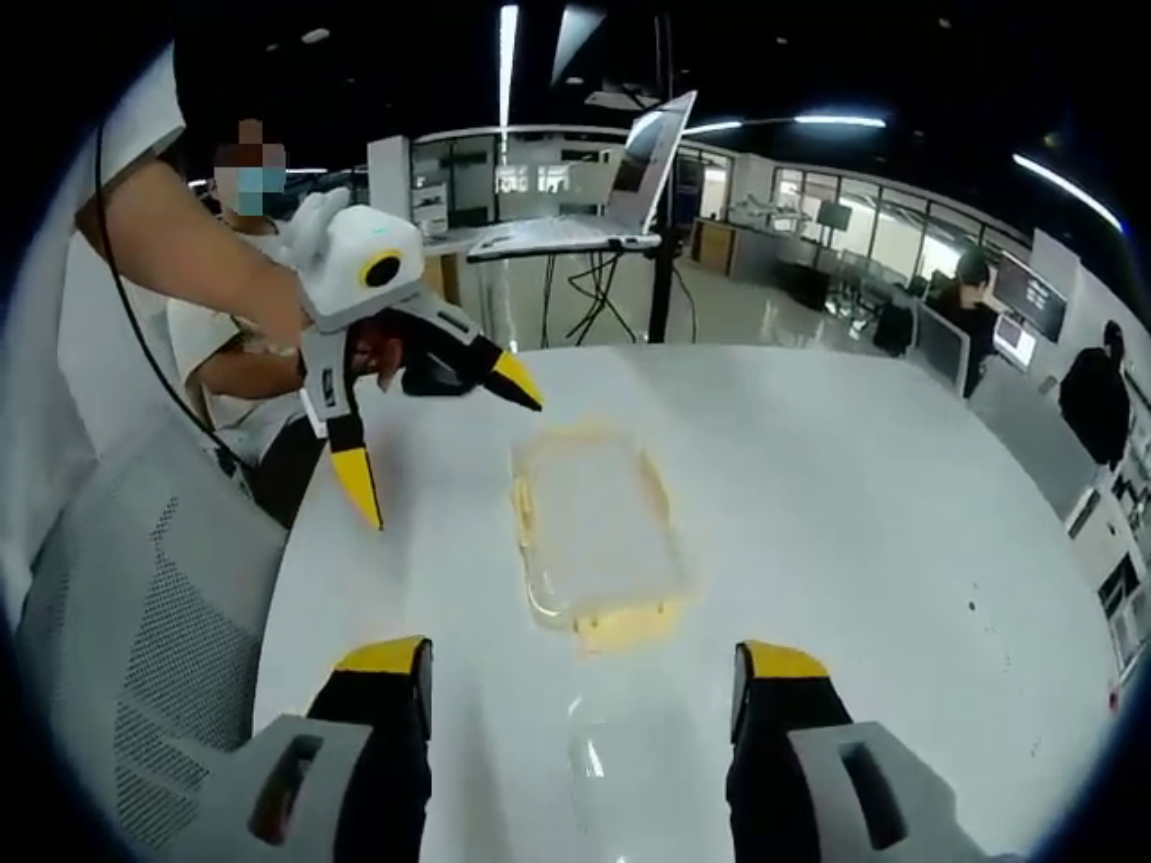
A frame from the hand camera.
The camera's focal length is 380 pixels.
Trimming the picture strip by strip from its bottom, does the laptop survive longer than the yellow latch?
Yes.
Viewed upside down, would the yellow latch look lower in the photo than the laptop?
No.
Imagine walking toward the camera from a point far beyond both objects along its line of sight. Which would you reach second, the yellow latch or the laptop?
The yellow latch.
